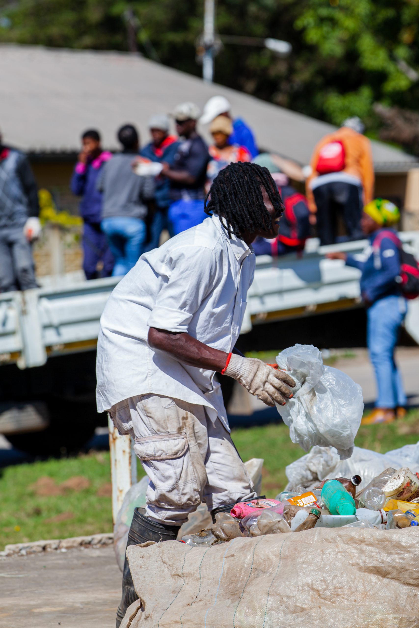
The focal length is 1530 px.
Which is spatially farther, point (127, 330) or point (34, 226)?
point (34, 226)

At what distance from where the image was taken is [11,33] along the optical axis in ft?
225

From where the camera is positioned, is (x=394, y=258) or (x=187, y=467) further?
(x=394, y=258)

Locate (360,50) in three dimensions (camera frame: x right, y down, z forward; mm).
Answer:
(4737, -8261, 48156)

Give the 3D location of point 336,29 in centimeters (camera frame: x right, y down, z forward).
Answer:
(407, -913, 4928)

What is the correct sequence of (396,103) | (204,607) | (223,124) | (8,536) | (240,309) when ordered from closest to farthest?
(204,607) < (240,309) < (8,536) < (223,124) < (396,103)

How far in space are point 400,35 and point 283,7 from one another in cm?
1926

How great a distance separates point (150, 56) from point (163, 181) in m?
54.7

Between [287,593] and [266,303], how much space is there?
9233mm

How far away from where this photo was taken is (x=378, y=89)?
5603cm

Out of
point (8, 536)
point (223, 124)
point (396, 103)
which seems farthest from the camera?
point (396, 103)

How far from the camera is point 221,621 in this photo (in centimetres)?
509

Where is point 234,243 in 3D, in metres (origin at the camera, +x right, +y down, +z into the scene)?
(0.10, -0.28, 6.01)

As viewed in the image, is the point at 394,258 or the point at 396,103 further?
the point at 396,103

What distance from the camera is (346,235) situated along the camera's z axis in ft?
52.6

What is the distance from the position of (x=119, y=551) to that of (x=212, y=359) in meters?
1.88

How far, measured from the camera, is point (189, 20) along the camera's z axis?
206 feet

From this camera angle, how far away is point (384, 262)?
1405 cm

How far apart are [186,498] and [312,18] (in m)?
45.5

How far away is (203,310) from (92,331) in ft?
23.7

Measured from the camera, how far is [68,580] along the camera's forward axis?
7.85 meters

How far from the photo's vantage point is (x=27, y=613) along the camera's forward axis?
6680mm

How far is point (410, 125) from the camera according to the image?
49094 mm
